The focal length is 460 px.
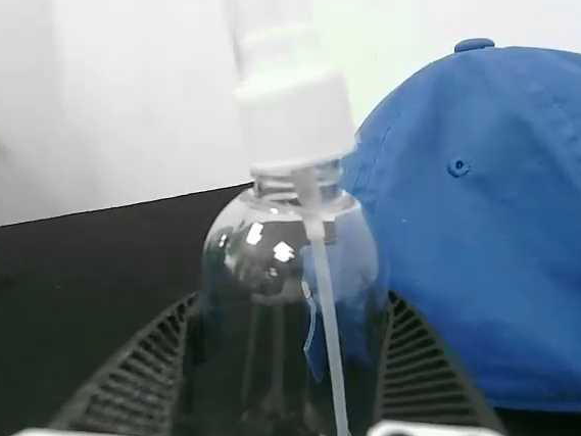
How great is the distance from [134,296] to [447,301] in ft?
0.481

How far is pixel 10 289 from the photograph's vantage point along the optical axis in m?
0.231

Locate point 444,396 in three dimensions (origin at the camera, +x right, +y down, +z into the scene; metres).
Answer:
(0.029, 0.034, 0.089)

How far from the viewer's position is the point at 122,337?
19.5cm

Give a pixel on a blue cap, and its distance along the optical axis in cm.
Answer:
(505, 214), 15.5 cm

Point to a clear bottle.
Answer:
[281,276]

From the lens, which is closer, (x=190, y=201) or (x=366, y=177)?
(x=366, y=177)

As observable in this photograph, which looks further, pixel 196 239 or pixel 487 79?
pixel 196 239

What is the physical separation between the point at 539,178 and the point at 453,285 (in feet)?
0.143

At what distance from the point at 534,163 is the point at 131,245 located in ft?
0.697

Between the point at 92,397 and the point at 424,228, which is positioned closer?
the point at 92,397

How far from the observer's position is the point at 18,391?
6.62 inches

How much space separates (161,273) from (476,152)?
0.162 meters

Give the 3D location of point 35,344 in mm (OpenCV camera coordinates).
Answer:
(-107, 53, 191)

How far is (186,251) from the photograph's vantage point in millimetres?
263

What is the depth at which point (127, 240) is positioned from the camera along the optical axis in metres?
0.277

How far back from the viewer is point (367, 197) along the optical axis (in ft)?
0.546

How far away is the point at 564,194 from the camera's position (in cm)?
14.6

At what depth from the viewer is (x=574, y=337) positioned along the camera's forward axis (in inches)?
5.51
